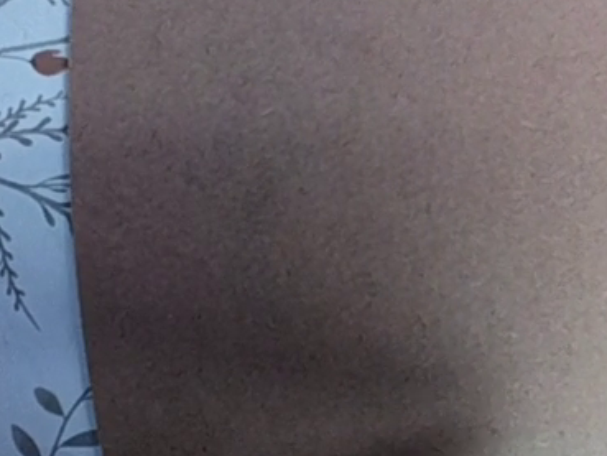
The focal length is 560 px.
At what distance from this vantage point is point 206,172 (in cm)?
11.4

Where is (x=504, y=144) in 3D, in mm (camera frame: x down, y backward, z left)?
(-22, -136, -51)

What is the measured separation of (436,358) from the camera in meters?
0.123

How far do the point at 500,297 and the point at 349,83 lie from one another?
63 millimetres

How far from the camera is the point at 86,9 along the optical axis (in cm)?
11.1

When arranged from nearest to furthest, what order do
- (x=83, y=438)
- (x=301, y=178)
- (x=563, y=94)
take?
(x=83, y=438) → (x=301, y=178) → (x=563, y=94)

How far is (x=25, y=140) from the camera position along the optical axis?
0.102m

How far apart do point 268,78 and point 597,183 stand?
0.095m

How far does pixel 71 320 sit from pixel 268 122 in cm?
5.8

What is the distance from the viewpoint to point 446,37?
13.6 centimetres

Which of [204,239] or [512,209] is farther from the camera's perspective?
[512,209]

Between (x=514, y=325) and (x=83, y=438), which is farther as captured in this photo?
(x=514, y=325)

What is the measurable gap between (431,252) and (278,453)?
0.056m

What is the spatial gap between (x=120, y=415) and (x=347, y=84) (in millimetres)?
87

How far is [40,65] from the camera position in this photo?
0.105m

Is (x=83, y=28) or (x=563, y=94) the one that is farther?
(x=563, y=94)

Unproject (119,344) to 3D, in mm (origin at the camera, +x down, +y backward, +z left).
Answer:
(23, -105, 36)

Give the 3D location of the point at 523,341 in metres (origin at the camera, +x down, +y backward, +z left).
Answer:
(0.028, -0.130, -0.054)

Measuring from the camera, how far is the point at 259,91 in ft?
0.394

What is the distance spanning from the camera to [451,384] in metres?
0.123

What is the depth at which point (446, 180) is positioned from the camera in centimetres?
13.0

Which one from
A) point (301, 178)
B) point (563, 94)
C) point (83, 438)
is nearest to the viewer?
point (83, 438)
